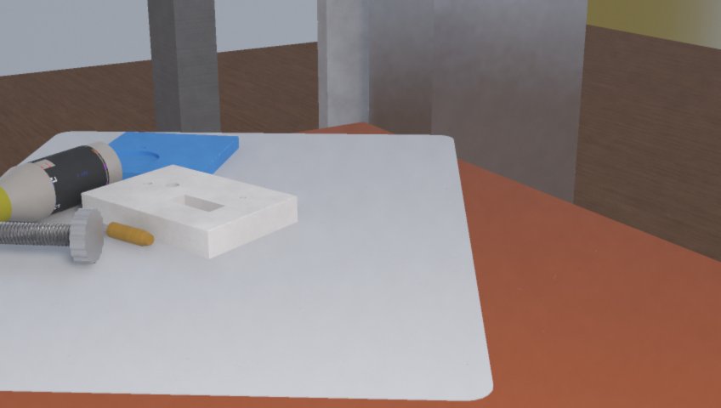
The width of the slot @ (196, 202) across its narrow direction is 0.017 m.
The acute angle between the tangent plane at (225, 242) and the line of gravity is 0°.
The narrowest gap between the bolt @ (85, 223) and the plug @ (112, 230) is 0.019 m.
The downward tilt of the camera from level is 19°.
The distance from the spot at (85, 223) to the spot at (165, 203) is 0.086 m.
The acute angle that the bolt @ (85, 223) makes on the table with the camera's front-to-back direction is 84°.
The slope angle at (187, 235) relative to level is 90°.
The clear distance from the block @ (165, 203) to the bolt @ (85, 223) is 0.035 m.
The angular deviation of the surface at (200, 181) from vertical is 90°.
